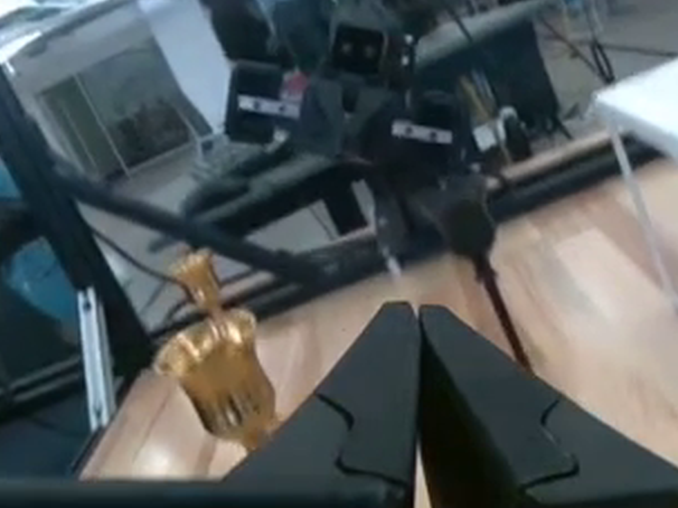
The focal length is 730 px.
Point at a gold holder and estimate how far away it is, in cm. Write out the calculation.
Position in the image: (209, 361)
Edge pixels: (179, 381), (254, 328)
Apparent size = √((254 - 179)² + (381 - 328)²) = 92 px
True size ≈ 2.6 cm
Distance from the camera = focal length × true size / apparent size = 730 × 2.6 / 92 = 20.6 cm
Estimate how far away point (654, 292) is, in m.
0.509
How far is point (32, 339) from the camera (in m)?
1.769
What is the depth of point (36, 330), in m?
1.778
